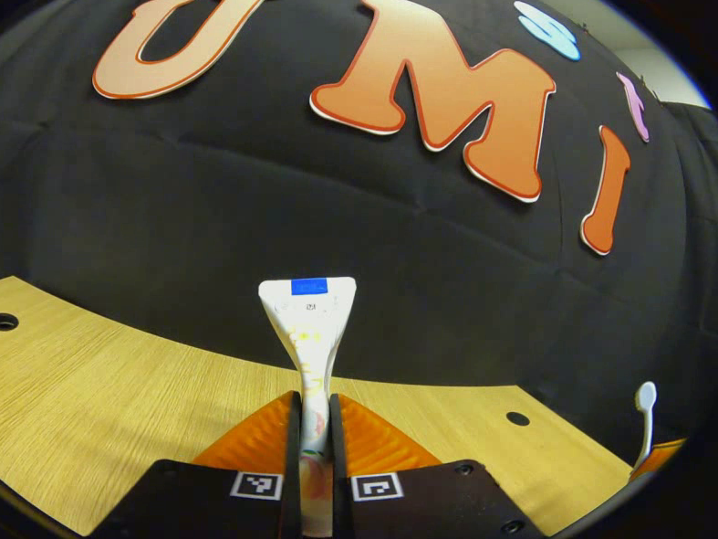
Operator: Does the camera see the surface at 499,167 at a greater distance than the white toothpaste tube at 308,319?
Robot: Yes
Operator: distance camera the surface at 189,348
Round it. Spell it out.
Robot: Fifteen inches
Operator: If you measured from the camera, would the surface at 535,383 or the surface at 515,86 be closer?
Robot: The surface at 515,86
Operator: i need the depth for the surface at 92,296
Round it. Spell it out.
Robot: Thirteen inches
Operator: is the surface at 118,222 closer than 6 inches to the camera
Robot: No
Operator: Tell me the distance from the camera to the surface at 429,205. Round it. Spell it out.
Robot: Fifteen inches
